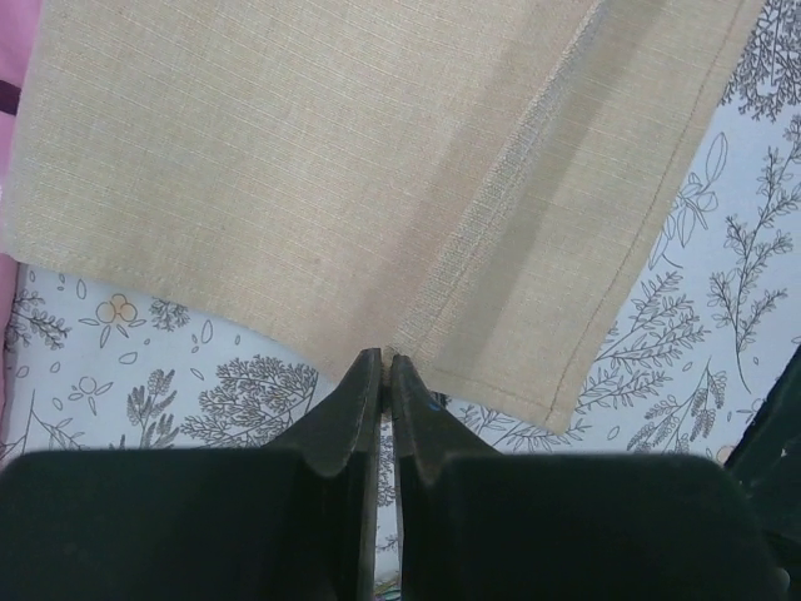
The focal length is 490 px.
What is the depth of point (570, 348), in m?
0.228
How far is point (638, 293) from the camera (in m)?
0.224
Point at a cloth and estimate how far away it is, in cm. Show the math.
Position in the image: (327, 162)
Endpoints: (32, 67), (663, 216)
Size in pixels = sqrt((663 - 32)^2 + (216 - 67)^2) = 648 px
Real size ≈ 26.3 cm
Distance = focal length * real size / size in pixels = 490 * 26.3 / 648 = 19.9 cm
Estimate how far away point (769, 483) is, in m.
0.254
